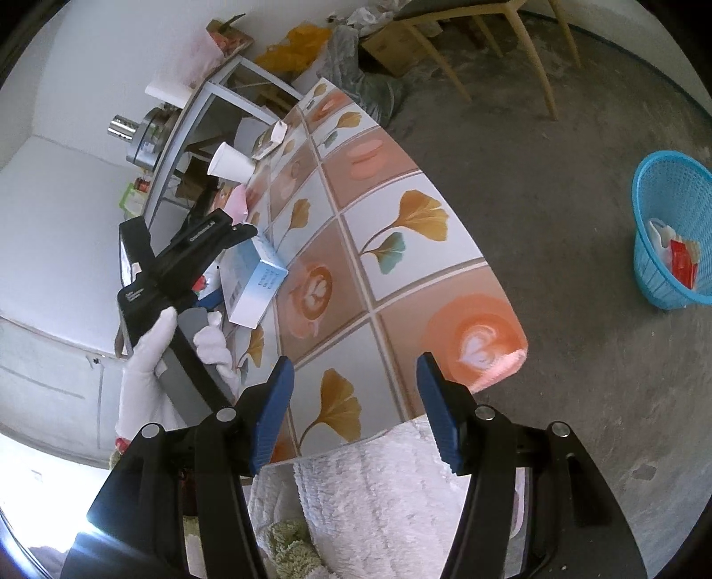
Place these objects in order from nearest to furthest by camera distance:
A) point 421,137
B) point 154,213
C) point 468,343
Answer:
1. point 468,343
2. point 421,137
3. point 154,213

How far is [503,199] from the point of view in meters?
0.604

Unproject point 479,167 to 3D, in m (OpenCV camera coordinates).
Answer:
(0.369, -0.367, 0.674)

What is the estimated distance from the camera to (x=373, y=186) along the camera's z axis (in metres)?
0.209

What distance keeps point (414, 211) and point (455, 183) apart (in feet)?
2.163

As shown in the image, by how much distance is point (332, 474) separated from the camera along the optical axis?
0.225 metres

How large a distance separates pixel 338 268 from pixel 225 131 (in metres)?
2.078

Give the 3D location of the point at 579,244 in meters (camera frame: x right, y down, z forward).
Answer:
(0.498, -0.108, 0.441)

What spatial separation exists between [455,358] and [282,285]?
177mm

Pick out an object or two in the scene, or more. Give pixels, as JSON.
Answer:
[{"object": "blue basket", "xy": [672, 232]}]

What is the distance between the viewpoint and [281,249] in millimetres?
282

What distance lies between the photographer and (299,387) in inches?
7.57

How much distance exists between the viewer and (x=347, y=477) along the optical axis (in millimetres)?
220

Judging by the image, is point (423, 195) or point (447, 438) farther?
point (423, 195)

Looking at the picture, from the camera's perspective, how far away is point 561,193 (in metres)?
0.485

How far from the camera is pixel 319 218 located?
241mm

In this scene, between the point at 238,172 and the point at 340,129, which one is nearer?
the point at 340,129

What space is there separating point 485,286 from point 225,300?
0.246 meters
